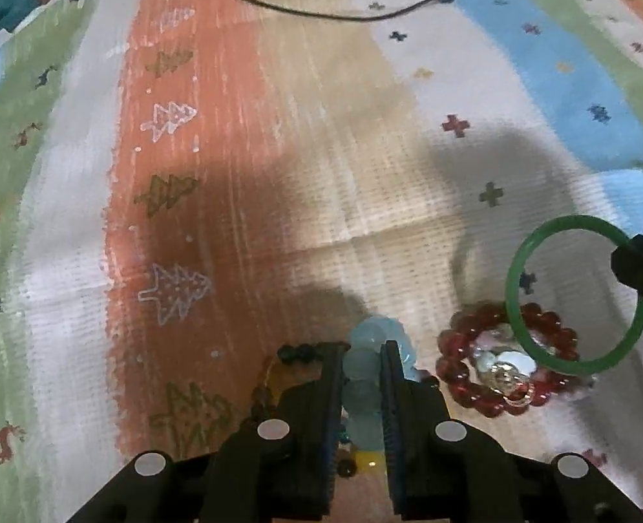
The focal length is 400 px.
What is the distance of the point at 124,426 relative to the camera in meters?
0.17

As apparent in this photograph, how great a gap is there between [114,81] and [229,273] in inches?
8.25

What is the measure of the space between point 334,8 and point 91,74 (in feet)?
0.74

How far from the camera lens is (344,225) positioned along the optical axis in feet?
0.72

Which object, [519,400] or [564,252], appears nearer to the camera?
[519,400]

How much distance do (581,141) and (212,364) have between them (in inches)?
11.42

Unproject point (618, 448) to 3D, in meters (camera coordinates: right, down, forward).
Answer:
(0.163, 0.107, 0.158)

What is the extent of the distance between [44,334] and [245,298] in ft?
0.42

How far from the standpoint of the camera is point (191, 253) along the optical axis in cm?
21.2

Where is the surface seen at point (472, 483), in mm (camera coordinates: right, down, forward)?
(26, 39, 59)

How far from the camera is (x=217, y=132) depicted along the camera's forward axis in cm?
24.8

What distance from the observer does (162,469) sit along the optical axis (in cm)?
6.5

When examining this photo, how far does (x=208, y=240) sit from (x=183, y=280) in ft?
0.09

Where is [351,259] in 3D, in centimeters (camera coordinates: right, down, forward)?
(1.6, -0.1, 21.1)

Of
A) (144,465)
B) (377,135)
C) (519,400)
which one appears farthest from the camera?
(377,135)

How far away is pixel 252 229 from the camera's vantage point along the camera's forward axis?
21.9cm

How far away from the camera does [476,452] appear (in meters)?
0.07

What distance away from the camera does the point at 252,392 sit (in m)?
0.18

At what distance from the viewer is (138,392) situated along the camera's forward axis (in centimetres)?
17.9

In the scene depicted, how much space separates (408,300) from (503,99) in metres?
0.18

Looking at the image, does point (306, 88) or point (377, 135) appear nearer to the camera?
point (377, 135)

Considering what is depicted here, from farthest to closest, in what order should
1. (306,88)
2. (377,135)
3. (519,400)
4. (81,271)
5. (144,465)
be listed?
(306,88)
(377,135)
(81,271)
(519,400)
(144,465)

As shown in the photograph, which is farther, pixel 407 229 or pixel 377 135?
pixel 377 135
